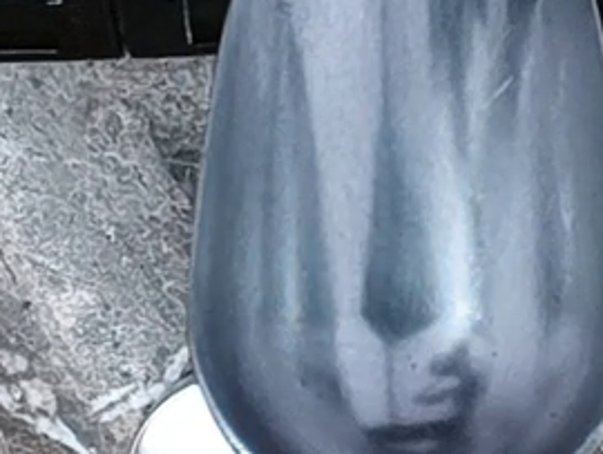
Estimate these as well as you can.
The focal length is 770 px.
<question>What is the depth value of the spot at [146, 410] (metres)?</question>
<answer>It's about 0.240 metres away.</answer>
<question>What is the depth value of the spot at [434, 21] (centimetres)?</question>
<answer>11.5 centimetres from the camera.</answer>
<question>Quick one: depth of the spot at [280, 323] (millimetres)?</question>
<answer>About 101 millimetres.</answer>
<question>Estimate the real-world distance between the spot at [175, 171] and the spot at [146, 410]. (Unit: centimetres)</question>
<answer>7.9 centimetres or so.</answer>
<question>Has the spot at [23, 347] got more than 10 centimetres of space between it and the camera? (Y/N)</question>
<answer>Y</answer>
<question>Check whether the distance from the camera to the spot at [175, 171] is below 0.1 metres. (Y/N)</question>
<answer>N</answer>
